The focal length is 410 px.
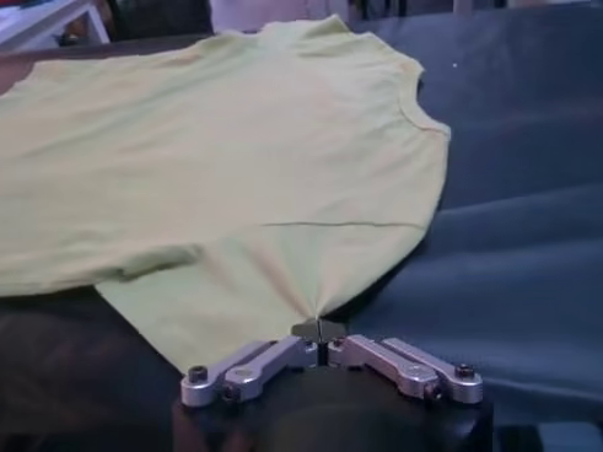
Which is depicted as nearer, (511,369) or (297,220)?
(511,369)

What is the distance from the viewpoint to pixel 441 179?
33.9 cm

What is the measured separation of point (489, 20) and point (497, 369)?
21.07 inches

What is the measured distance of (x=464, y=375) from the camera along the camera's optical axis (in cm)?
15.3

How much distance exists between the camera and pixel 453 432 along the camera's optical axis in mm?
133

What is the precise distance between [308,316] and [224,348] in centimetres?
5.5

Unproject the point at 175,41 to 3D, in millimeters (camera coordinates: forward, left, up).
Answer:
(668, 209, 305)

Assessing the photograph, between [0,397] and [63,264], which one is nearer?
[0,397]

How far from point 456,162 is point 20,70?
2.307 ft

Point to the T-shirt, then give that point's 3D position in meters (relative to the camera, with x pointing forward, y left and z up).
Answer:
[210, 160], at (0.398, 0.089, 0.064)

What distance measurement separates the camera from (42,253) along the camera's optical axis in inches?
12.87

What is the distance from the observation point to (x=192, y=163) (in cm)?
39.8

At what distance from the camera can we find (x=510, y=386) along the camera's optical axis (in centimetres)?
21.4

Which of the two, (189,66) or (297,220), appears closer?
(297,220)

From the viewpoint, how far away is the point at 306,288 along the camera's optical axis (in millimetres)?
270

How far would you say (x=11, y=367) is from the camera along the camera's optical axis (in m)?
0.260

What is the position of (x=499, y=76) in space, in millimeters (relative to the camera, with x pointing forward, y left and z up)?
(456, -222, 167)

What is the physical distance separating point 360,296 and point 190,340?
0.369 ft
